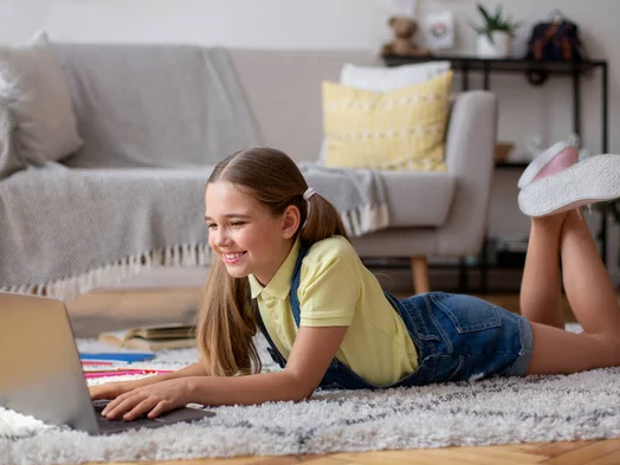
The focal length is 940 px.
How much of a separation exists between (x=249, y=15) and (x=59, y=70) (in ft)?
4.11

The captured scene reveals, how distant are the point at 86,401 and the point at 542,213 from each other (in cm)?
95

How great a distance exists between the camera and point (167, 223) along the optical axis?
8.21 feet

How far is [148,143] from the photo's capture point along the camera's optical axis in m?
3.22

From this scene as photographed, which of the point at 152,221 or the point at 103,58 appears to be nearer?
the point at 152,221

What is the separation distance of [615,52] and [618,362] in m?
2.94

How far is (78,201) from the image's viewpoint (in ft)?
8.09

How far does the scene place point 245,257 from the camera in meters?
1.35

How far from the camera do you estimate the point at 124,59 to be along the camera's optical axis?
328 centimetres

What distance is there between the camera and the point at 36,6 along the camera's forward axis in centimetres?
386

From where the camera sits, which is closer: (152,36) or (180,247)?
(180,247)

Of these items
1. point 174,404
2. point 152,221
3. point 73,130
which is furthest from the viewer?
point 73,130

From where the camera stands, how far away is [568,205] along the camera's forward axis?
1.69 metres

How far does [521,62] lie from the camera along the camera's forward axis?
400 cm

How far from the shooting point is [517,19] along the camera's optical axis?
13.9ft

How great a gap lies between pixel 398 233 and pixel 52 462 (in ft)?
6.03

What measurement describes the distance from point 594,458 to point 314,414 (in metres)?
0.35

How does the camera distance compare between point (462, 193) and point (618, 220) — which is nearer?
point (462, 193)

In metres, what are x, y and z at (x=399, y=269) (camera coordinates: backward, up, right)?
(-4.14, -0.16, 0.39)

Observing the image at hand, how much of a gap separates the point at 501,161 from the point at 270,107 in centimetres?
109

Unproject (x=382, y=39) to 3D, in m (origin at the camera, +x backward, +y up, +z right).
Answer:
(-4.17, 0.85, 0.32)

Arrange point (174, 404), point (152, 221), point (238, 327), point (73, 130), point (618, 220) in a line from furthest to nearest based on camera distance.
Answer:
point (618, 220) → point (73, 130) → point (152, 221) → point (238, 327) → point (174, 404)

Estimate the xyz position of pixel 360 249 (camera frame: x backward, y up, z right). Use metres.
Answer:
(-2.77, -0.05, 0.15)
